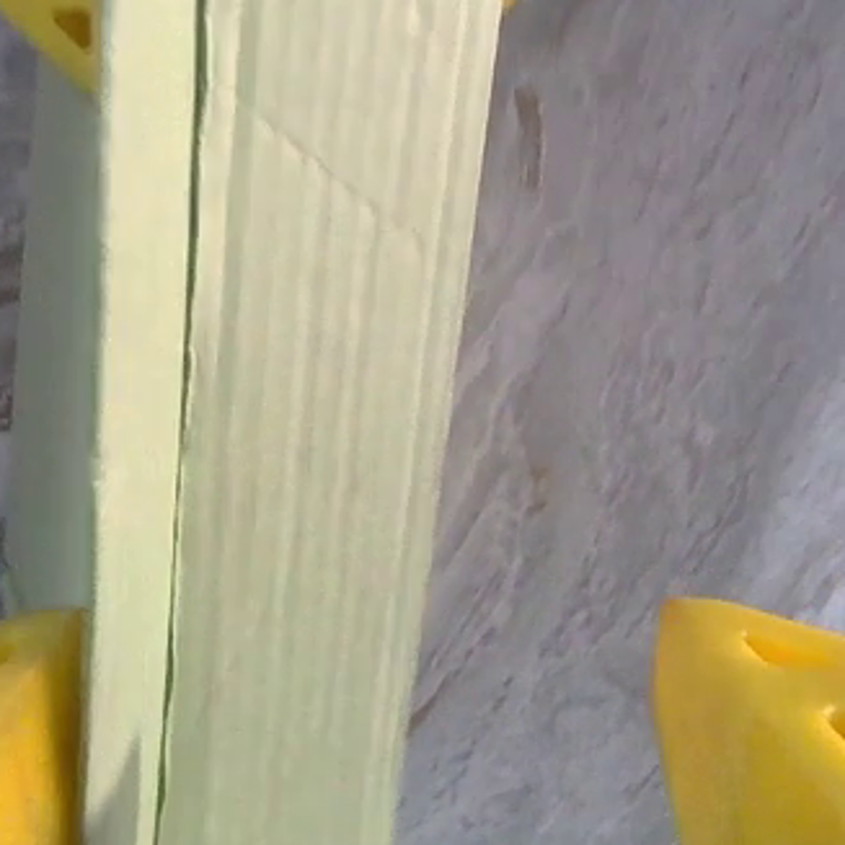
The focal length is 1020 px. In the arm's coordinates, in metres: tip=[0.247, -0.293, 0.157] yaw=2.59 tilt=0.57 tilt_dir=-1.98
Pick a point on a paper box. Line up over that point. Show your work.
Paper box: at (298, 332)
Going straight down, the gripper lands at: (432, 506)
Offset right in the picture ≈ -0.008 m
Offset up in the picture ≈ 0.030 m
Picture right, in the arm's axes = (cos(yaw), sin(yaw)) = (cos(2.59), sin(2.59)) = (-0.852, 0.524)
Picture up, in the arm's axes = (-sin(yaw), cos(yaw)) = (-0.524, -0.852)
Move = offset right · picture right + offset up · picture up = -0.008 · (-0.852, 0.524) + 0.030 · (-0.524, -0.852) = (-0.009, -0.030) m
New position = tip + move = (0.247, -0.293) + (-0.009, -0.030) = (0.238, -0.323) m
Length of the move = √((-0.009)² + (-0.030)²) = 0.031 m
Lined up before moving (within 0.02 m)? 0.031 ≥ 0.02, so no
